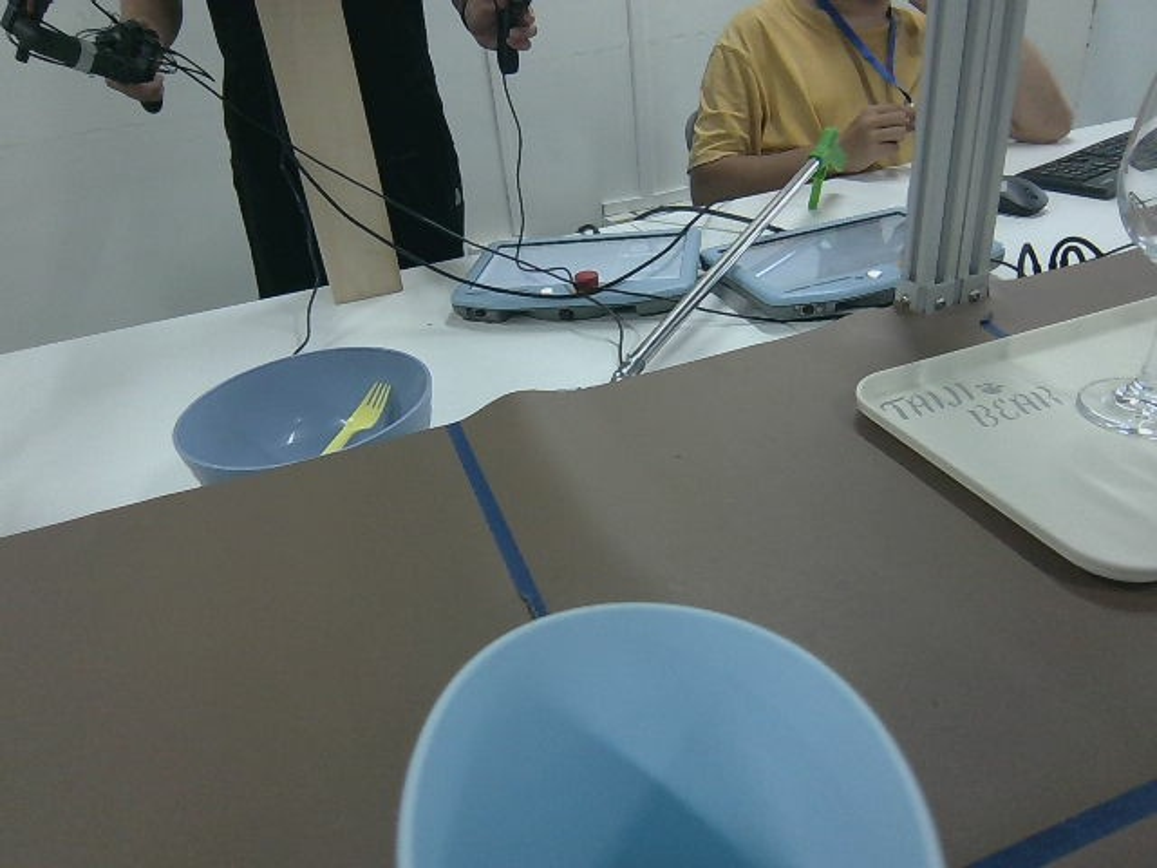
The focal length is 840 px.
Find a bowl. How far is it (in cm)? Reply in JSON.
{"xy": [272, 416], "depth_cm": 70.7}
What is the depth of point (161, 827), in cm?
32.6
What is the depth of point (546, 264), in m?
1.053
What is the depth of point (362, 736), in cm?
35.5
